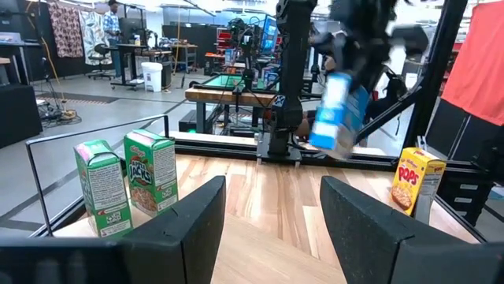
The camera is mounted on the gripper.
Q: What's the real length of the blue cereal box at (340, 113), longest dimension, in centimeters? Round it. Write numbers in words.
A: twelve centimetres
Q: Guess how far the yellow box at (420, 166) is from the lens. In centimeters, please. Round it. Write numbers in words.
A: fifty centimetres
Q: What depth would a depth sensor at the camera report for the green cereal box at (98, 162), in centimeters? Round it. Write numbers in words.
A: thirty centimetres
